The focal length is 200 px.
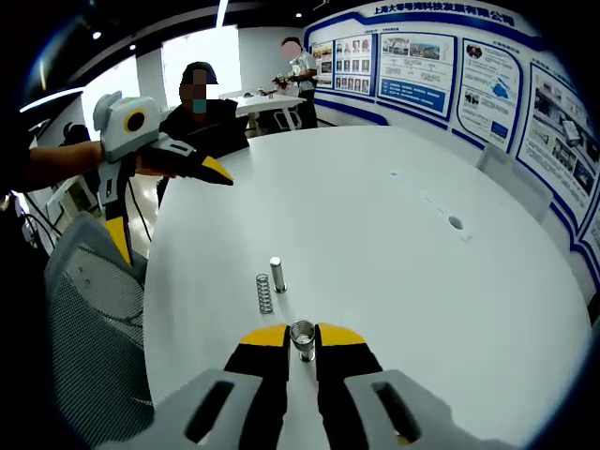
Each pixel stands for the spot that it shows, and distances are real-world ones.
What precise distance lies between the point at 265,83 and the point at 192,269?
473.0cm

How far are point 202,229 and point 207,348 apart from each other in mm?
219

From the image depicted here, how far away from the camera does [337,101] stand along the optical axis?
10.280ft

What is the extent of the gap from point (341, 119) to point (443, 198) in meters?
3.525

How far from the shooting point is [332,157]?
54.5 centimetres

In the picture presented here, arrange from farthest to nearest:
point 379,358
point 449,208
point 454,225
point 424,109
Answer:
point 424,109, point 449,208, point 454,225, point 379,358

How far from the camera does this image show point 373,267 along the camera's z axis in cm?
26.9

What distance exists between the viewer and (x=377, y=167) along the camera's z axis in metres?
0.504

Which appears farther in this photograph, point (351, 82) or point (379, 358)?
point (351, 82)

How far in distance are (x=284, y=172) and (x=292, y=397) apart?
1.507 feet

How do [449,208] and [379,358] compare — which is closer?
[379,358]

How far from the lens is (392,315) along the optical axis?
21.3cm

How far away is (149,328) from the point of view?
0.188 metres

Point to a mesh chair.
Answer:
[95,310]

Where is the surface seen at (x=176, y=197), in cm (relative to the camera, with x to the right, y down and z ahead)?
(-32.0, -8.7, 42.1)

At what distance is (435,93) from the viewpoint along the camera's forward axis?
1.392m

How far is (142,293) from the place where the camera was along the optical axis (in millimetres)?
241

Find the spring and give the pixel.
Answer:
(302, 338)

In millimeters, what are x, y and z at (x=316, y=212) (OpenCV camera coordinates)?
(24, -36, 360)
